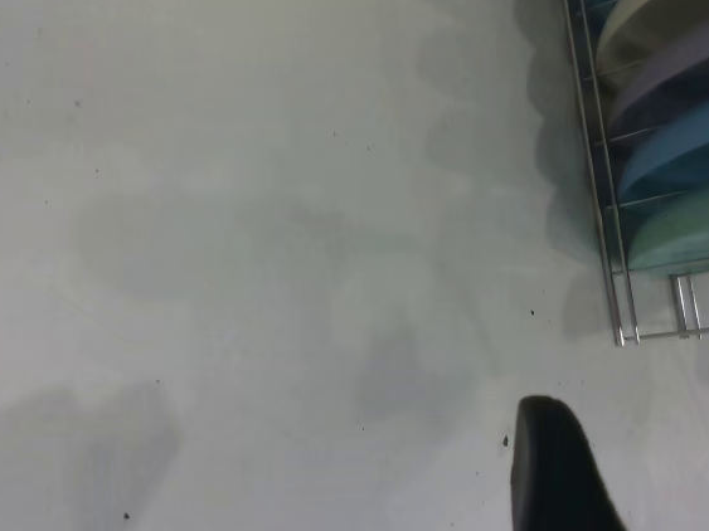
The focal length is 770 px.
Query: How far back from the lens is the rack at (617, 257) in m?
Result: The depth is 0.441 m.
Query: State how much farther from the camera point (292, 521) is than point (535, 454). [m]
Result: It's 0.147 m deeper.
Query: How far from the camera would you say point (397, 344) is in m?
Result: About 0.301 m from the camera.
Query: How far back from the lens is point (616, 408) in m?
Result: Depth: 0.419 m.
Query: Using depth, how far is point (285, 464) from point (649, 413) in m?
Result: My estimate is 0.275 m.
Query: Point (649, 413) or point (18, 462), farther from camera?
Result: Point (649, 413) is further away.
Query: What's the range from the camera to point (285, 464) in m?
Result: Somewhere near 0.253 m.
